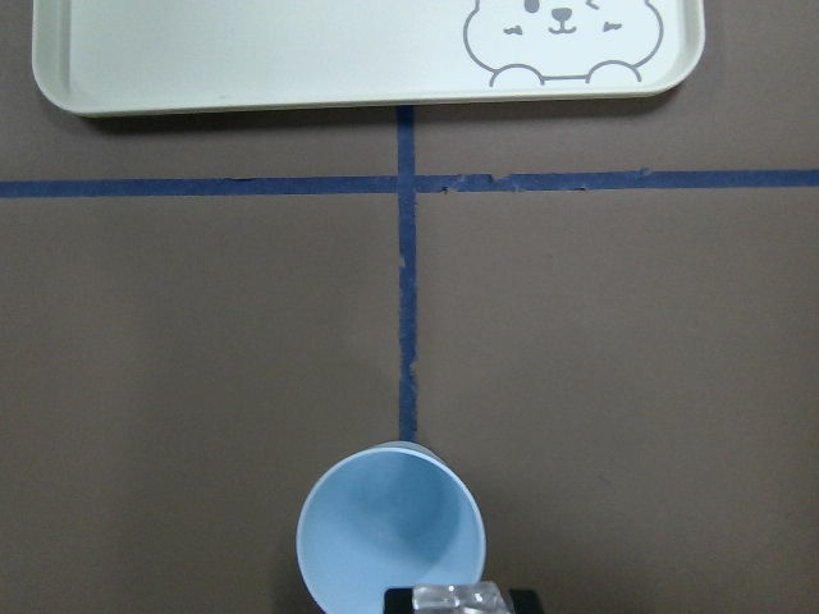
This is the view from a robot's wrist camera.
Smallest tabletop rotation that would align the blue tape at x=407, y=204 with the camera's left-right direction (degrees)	90
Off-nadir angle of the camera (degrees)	4
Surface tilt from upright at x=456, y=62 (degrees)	88
